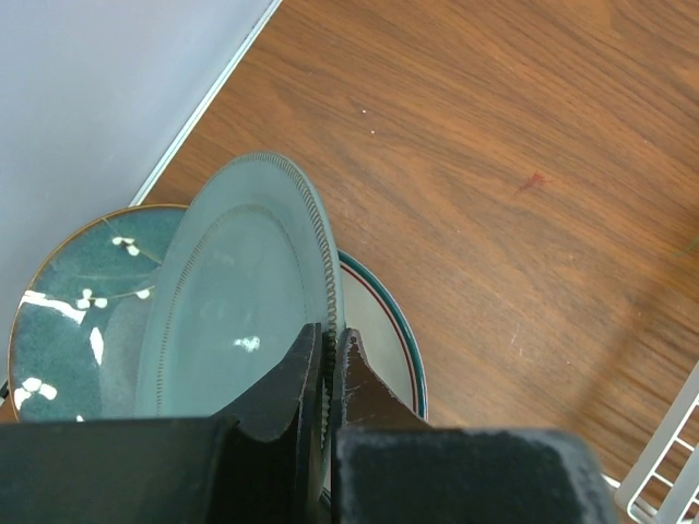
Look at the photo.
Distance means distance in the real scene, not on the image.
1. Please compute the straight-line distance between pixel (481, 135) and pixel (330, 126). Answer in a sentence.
They're about 0.113m apart.
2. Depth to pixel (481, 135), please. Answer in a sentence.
Pixel (481, 135) sits about 0.316m away.
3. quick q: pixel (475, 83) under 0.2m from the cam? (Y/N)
N
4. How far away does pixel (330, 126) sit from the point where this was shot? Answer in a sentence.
The depth is 0.319m.
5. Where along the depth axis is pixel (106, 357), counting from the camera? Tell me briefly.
Approximately 0.302m.
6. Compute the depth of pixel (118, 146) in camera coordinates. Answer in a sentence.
The depth is 0.311m.
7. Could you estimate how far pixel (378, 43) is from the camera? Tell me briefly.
Roughly 0.320m.
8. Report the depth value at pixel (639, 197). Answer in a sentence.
I'd estimate 0.312m.
